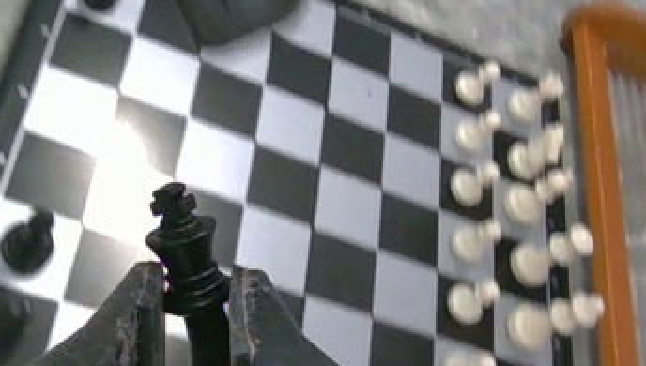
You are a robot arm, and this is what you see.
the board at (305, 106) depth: 38.0 centimeters.
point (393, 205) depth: 38.0 centimeters.
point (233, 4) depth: 9.3 centimeters.
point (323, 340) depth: 33.2 centimeters.
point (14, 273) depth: 28.1 centimeters.
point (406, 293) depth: 36.2 centimeters.
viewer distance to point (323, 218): 35.8 centimeters.
